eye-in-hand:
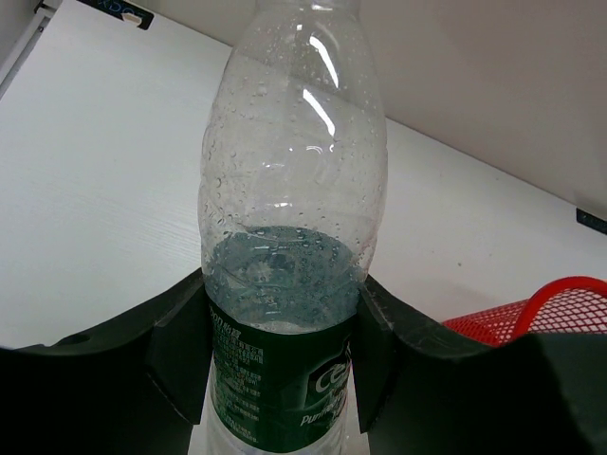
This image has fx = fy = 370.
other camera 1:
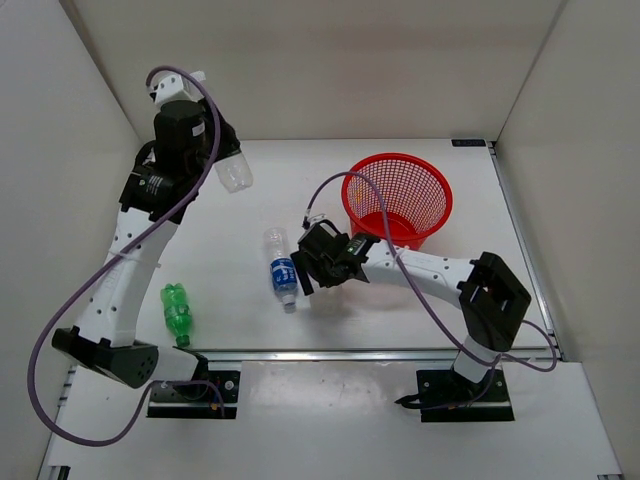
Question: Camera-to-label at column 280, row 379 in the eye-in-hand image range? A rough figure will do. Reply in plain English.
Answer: Close to 0.11 meters.

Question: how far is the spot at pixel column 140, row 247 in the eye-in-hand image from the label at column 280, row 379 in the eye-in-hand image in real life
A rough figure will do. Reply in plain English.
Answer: ~0.40 meters

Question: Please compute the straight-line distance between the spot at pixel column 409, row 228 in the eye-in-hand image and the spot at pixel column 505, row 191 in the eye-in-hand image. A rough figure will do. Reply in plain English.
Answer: Straight line: 0.23 meters.

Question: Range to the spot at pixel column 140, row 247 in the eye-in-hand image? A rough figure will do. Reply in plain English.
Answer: Maybe 0.47 meters.

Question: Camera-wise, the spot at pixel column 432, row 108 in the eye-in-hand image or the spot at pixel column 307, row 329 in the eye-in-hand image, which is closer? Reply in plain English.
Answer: That's the spot at pixel column 307, row 329 in the eye-in-hand image.

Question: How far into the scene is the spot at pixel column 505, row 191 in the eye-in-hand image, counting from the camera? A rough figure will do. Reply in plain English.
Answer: The camera is 0.69 meters from the spot at pixel column 505, row 191 in the eye-in-hand image.

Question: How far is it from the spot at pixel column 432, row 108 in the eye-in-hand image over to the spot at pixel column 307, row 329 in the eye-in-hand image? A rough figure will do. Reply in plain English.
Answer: My estimate is 0.59 meters.

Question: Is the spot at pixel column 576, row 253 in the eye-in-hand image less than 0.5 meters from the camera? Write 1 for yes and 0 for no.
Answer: 0

